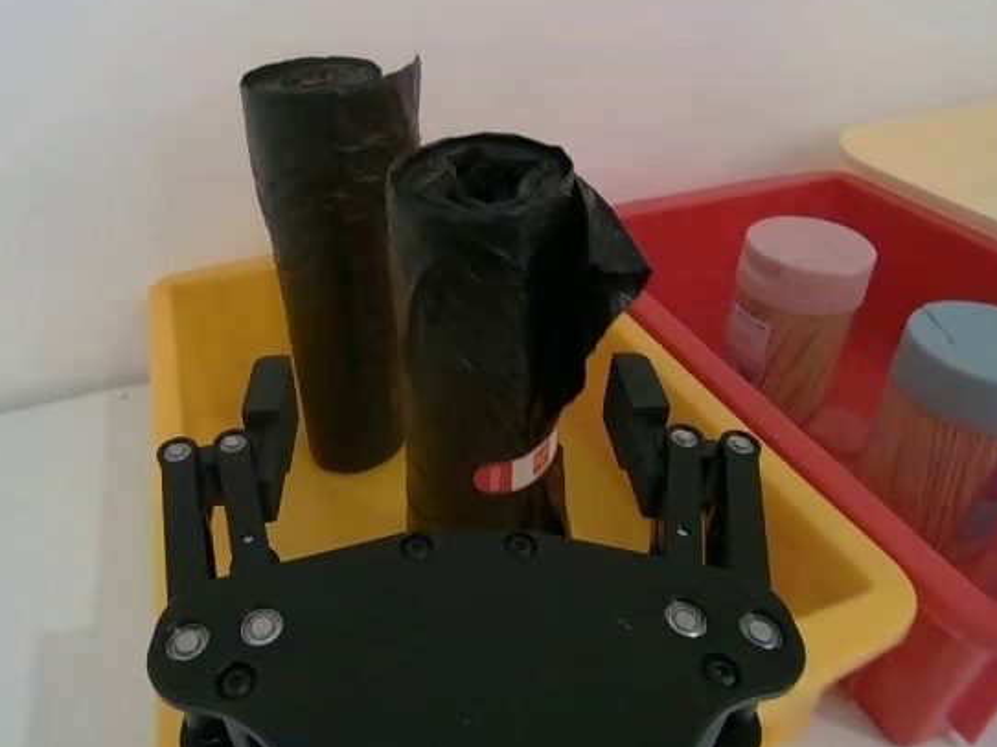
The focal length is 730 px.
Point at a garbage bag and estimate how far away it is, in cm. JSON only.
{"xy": [473, 297], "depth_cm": 15.3}
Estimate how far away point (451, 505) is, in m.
0.190
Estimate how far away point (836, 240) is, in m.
0.311
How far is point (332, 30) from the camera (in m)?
0.317
